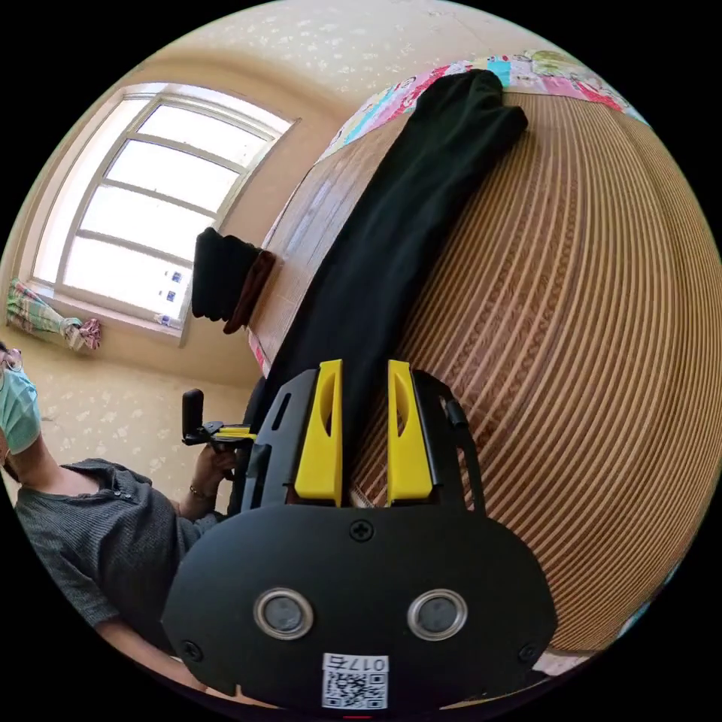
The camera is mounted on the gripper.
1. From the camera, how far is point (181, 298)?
118.8 centimeters.
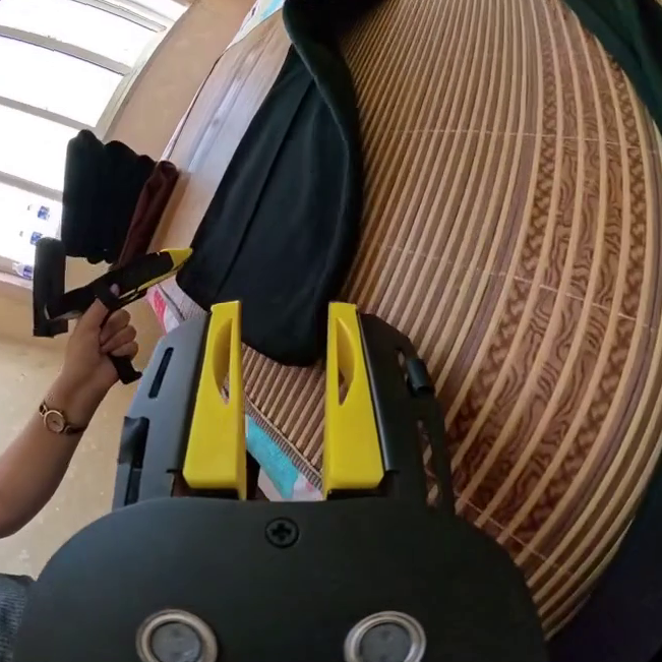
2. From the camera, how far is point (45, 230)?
93.4 centimeters.
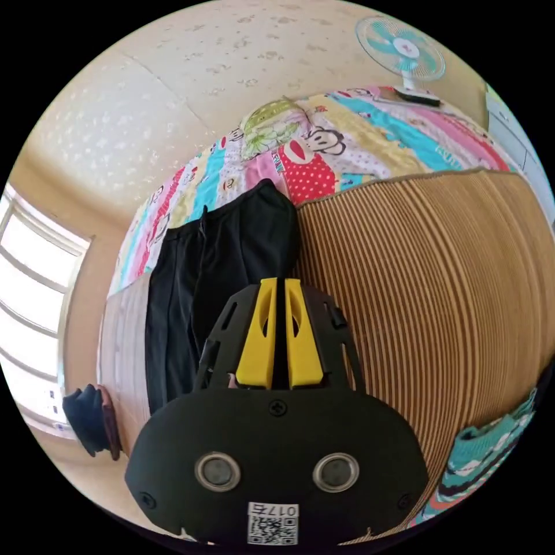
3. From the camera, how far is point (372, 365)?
14.9 centimeters.
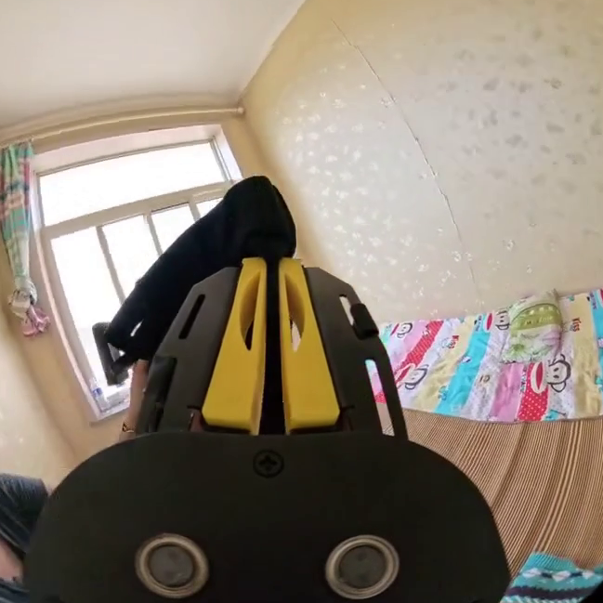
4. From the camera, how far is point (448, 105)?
101.4 centimeters.
